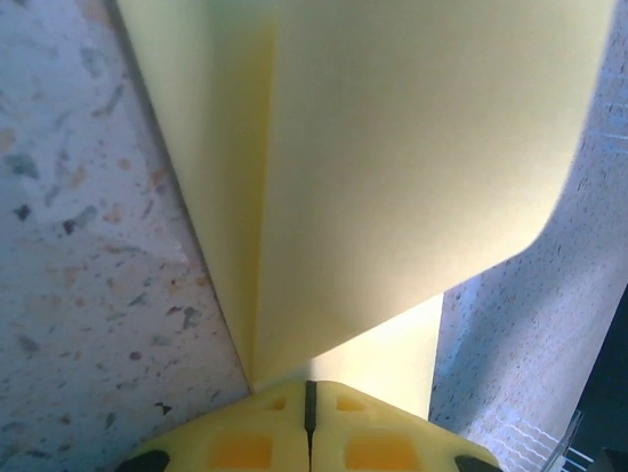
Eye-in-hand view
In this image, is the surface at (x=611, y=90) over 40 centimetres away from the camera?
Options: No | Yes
No
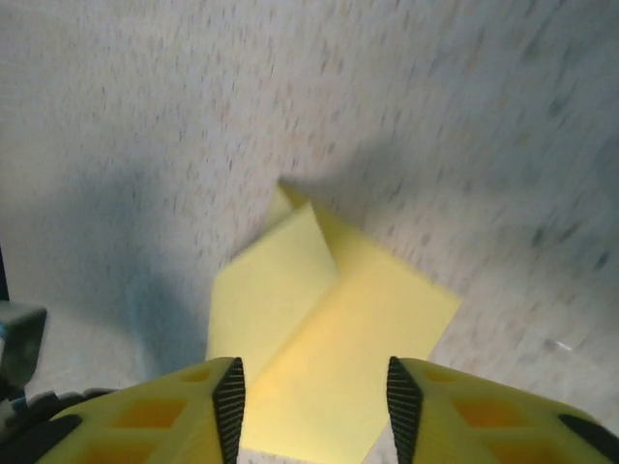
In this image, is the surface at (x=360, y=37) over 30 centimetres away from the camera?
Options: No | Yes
No
